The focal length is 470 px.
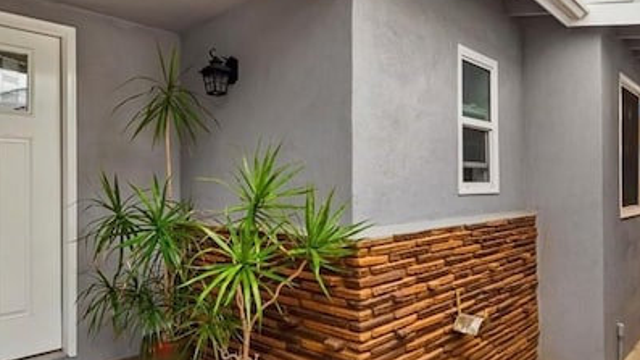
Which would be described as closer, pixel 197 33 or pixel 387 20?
pixel 387 20

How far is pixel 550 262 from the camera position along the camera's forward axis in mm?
4648

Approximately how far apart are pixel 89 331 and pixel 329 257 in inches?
87.6

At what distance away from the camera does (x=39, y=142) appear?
3.48 m

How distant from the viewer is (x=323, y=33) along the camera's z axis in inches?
121

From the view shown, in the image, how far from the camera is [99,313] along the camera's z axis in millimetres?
3682

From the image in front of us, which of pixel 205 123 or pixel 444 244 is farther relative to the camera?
pixel 205 123

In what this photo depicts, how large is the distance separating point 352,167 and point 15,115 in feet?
8.03

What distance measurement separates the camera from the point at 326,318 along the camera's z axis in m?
2.86

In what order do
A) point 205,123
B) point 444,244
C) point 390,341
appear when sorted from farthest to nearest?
point 205,123 → point 444,244 → point 390,341

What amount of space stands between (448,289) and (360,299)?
105cm

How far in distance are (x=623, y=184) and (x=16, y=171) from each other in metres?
5.88

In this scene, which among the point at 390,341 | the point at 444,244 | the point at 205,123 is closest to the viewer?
the point at 390,341

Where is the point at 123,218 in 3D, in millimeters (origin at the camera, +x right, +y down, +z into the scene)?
(-1338, 266, 3202)

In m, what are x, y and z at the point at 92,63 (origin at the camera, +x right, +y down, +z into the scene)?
(-1.79, -0.91, 3.73)

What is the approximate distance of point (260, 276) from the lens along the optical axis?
2.84 metres

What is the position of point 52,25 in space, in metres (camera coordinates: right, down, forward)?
(-1.98, -1.14, 3.52)

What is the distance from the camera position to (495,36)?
4.36 m

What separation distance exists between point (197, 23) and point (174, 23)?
0.63 ft

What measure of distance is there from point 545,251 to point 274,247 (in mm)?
3214

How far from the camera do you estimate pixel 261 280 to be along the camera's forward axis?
3.11 m

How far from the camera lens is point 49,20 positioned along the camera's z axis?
3516 mm

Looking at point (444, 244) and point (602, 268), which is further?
point (602, 268)
